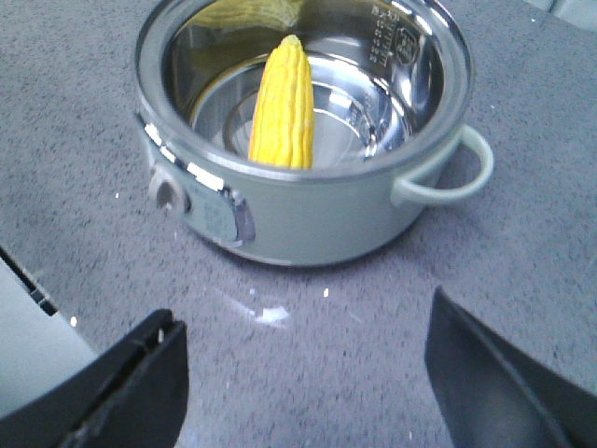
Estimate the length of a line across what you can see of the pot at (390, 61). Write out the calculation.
Actual span ≈ 22.6 cm
Edges: (139, 133), (478, 133)
Span in pixels = 478 - 139 = 339 px
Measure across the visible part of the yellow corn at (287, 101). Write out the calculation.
Actual span ≈ 4.4 cm
Edges: (258, 100), (313, 102)
Span in pixels = √((313 - 258)² + (102 - 100)²) = 55 px
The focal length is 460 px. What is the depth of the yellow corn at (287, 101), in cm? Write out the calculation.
Depth = focal length · actual span / span in pixels = 460 · 4.4 / 55 = 36.8 cm
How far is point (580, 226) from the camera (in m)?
0.419
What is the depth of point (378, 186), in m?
0.281
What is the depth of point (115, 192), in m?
0.418
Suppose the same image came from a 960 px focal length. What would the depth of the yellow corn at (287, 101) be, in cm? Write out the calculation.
Depth = focal length · actual span / span in pixels = 960 · 4.4 / 55 = 76.8 cm
